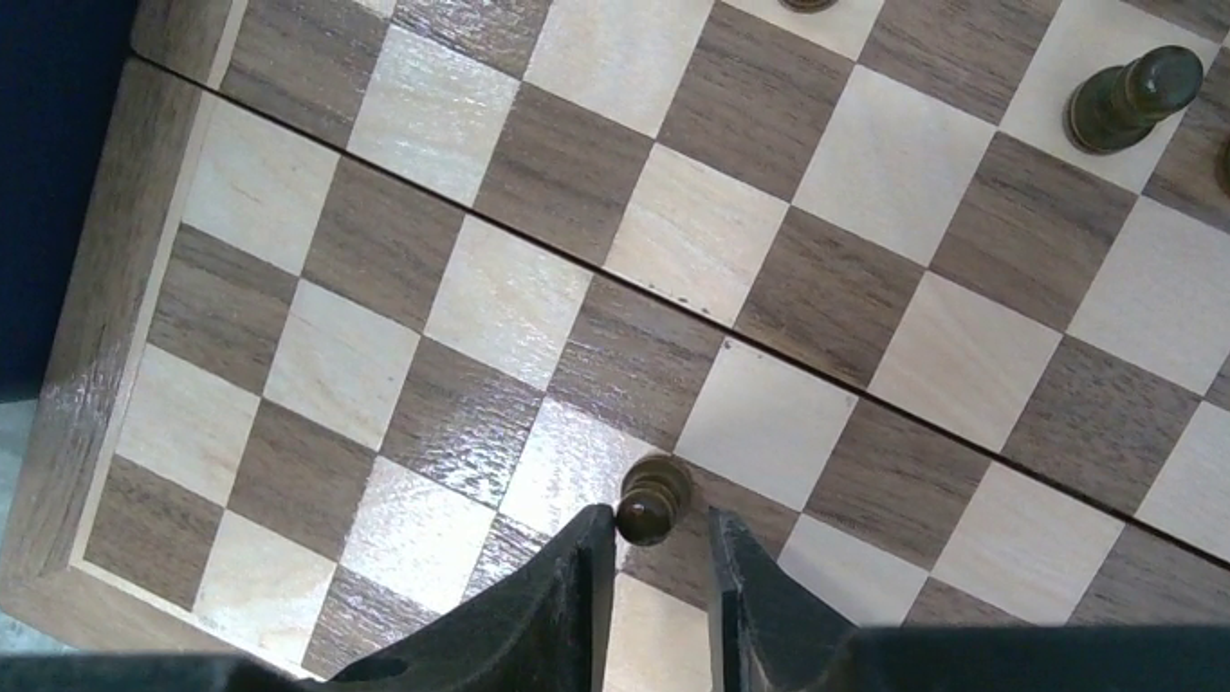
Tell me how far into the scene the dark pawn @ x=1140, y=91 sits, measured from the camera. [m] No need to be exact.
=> Close to 0.13 m.
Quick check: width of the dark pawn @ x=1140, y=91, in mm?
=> Maybe 12 mm.
